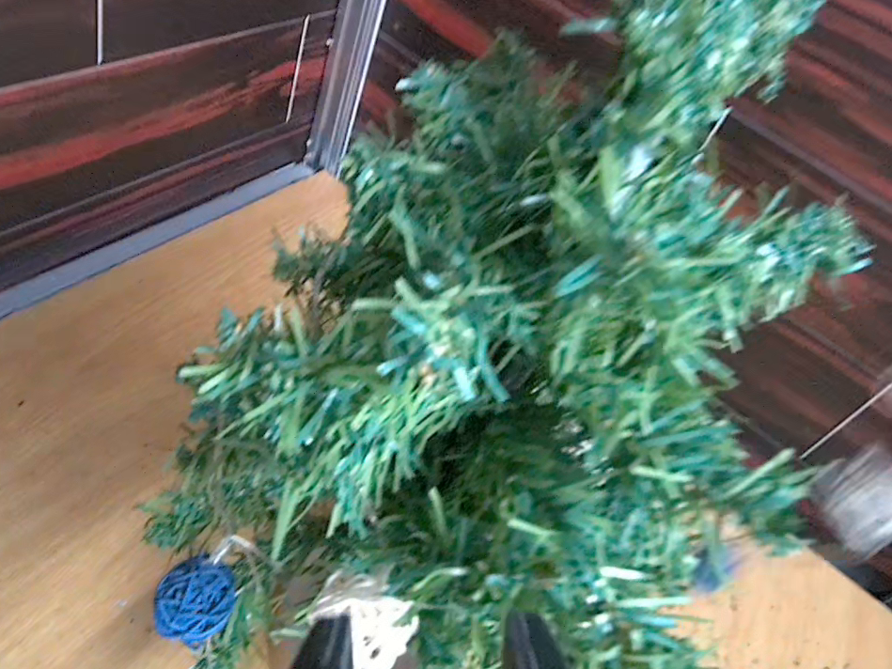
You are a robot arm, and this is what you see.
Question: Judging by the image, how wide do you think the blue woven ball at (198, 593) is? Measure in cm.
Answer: Somewhere near 3.0 cm.

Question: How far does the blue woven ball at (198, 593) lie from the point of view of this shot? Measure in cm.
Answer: The blue woven ball at (198, 593) sits about 24.2 cm away.

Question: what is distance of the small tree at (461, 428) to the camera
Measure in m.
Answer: 0.208 m from the camera.

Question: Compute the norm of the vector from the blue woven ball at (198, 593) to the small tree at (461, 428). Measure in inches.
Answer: roughly 4.9 in

